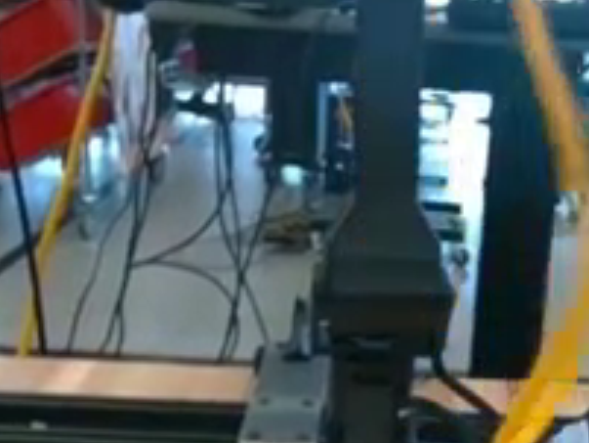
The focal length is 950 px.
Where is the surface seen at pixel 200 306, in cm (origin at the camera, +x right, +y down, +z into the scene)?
(-28.6, 27.5, 310.8)

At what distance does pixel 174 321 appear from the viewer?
2984mm

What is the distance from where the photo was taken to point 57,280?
3407 millimetres

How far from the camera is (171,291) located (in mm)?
3233

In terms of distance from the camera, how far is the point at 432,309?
0.571m

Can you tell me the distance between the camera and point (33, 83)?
388.7 cm

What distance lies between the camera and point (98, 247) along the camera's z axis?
3.610 metres

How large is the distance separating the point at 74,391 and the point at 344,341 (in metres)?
0.243

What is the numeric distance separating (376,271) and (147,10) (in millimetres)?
563

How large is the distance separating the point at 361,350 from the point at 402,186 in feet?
0.348

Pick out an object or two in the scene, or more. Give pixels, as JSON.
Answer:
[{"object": "yellow band", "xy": [569, 139]}]

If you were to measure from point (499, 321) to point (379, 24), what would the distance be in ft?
1.638

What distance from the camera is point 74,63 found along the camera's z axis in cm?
386.5

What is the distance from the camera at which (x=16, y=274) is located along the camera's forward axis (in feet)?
11.690

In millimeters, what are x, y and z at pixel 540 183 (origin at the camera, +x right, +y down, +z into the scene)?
(255, -41, 973)
